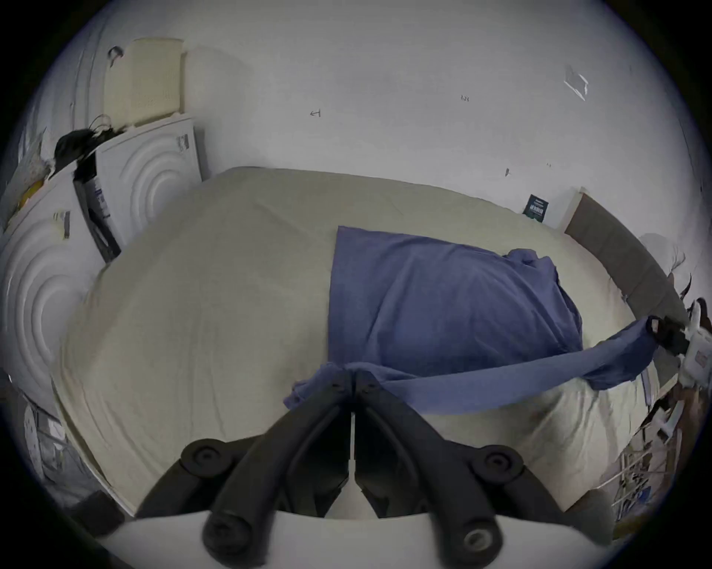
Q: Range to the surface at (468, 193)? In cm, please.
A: 91.4 centimetres
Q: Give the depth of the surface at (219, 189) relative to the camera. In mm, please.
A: 619 millimetres
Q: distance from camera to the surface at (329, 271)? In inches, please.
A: 14.3 inches
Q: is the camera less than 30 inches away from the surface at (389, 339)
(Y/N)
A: Y
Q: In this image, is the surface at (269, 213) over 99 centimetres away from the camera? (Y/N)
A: N
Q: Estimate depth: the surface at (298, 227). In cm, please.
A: 45.5 centimetres
